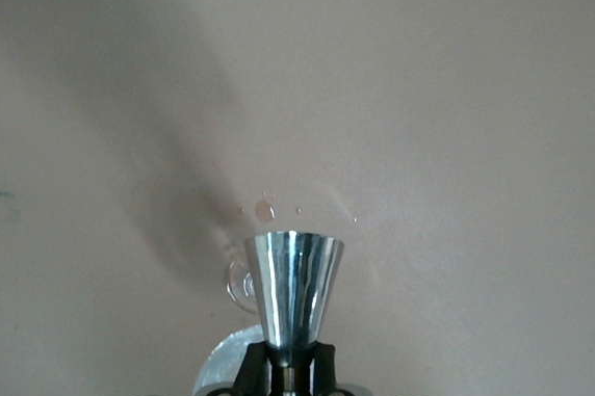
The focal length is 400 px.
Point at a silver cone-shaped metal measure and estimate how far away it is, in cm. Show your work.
Position in the image: (292, 263)
Edges: (291, 231), (314, 342)
Span in the image = sqrt((314 - 291)**2 + (342 - 231)**2) = 113 px
Physical span ~ 4.2 cm
Distance from the camera = focal length * physical span / span in the image = 400 * 4.2 / 113 = 14.9 cm
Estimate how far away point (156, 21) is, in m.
0.272
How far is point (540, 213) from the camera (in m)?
0.355
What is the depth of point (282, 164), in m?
0.316
